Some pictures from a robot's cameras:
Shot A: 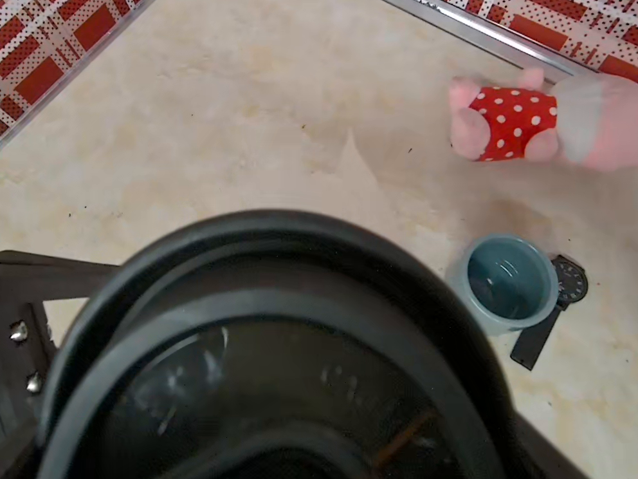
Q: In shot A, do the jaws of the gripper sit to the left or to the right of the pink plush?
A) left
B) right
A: A)
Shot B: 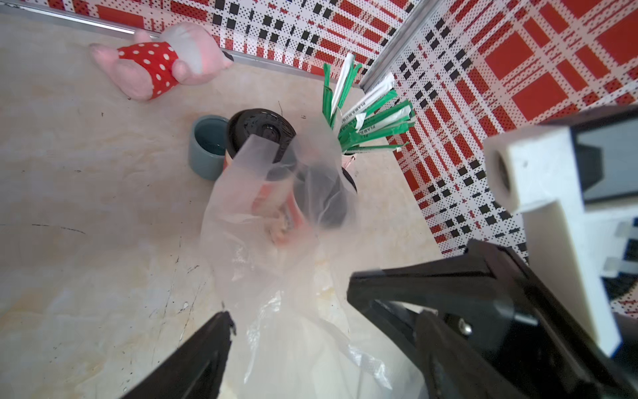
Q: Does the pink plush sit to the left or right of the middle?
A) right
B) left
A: B)
